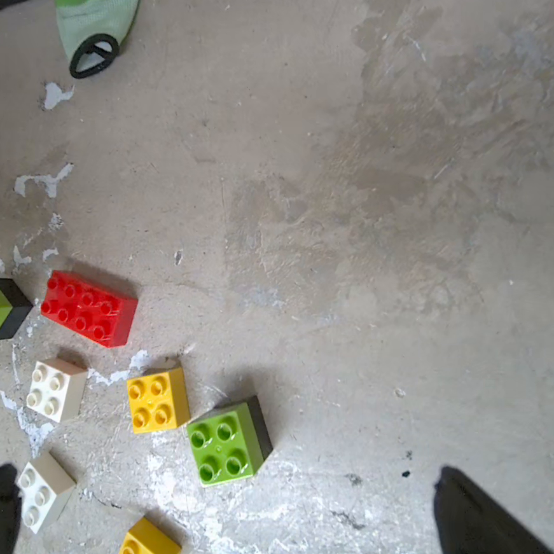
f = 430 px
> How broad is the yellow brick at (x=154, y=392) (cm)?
Approximately 3.6 centimeters
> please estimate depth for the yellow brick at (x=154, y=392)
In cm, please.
Approximately 26.5 centimeters
